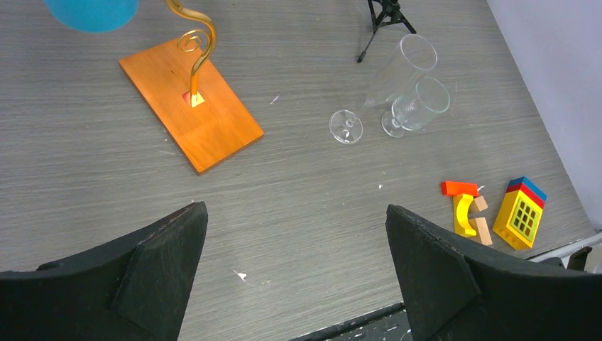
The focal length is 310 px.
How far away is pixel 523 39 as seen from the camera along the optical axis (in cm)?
78.8

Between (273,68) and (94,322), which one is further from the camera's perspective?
(273,68)

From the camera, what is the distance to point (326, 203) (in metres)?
0.50

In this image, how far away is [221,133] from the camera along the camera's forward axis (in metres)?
0.47

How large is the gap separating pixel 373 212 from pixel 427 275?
433 mm

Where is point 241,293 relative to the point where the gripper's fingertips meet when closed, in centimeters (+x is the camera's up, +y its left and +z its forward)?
(-15.1, 7.9, 27.4)

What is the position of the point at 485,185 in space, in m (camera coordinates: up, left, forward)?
(-0.028, -0.378, 0.626)

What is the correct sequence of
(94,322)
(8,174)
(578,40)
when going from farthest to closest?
(578,40)
(8,174)
(94,322)

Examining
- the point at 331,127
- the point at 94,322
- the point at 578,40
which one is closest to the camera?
the point at 94,322

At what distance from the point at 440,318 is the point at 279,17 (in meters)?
0.62

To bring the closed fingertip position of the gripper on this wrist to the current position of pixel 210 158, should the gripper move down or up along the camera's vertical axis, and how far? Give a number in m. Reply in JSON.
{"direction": "up", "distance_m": 0.038}

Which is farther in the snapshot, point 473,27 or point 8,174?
point 473,27

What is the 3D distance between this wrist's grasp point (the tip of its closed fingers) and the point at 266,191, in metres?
0.33

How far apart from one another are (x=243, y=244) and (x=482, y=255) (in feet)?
1.29

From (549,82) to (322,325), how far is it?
78.9 cm

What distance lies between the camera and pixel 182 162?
17.87 inches

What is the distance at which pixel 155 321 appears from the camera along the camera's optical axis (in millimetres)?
97

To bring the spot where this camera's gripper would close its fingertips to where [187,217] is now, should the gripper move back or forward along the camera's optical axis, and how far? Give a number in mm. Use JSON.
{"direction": "back", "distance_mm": 25}

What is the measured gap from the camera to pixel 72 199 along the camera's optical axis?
39.6cm

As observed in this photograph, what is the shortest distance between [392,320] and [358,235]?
5.49 inches

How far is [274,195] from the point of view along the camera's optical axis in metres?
0.48

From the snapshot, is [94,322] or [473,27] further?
[473,27]

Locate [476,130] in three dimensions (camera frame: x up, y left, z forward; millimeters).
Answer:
(90, -385, 668)

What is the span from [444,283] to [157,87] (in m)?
0.48

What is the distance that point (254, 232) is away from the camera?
0.46 metres

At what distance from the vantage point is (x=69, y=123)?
0.42m

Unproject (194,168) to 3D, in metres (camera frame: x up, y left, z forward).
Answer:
(0.004, 0.154, 0.446)
